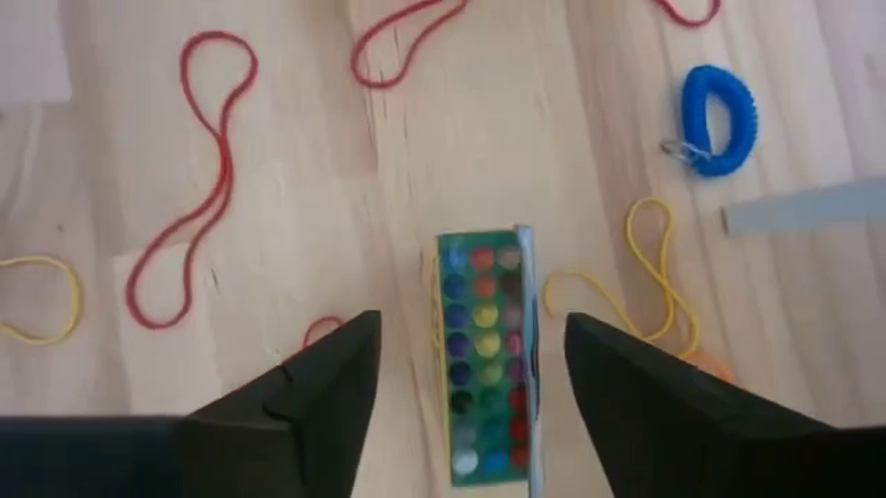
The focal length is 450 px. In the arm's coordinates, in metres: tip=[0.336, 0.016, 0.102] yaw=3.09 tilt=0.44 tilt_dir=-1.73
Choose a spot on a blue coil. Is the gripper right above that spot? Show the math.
Blue coil: pixel (712, 80)
Going straight down, the gripper lands at: (449, 306)
Offset right in the image: about 0.136 m
Offset up in the image: about 0.118 m
Image right, in the arm's axes = (cos(yaw), sin(yaw)) = (cos(3.09), sin(3.09)) = (-0.999, 0.052)
Image up, in the arm's axes = (-sin(yaw), cos(yaw)) = (-0.052, -0.999)
Move = offset right * image right + offset up * image up = 0.136 * (-0.999, 0.052) + 0.118 * (-0.052, -0.999) = (-0.142, -0.111) m
Goal = tip + move = (0.336, 0.016) + (-0.142, -0.111) = (0.194, -0.095) m
Distance to move = sqrt((-0.142)^2 + (-0.111)^2) = 0.180 m
Lined up (within 0.02 m)? 0.180 >= 0.02, so no
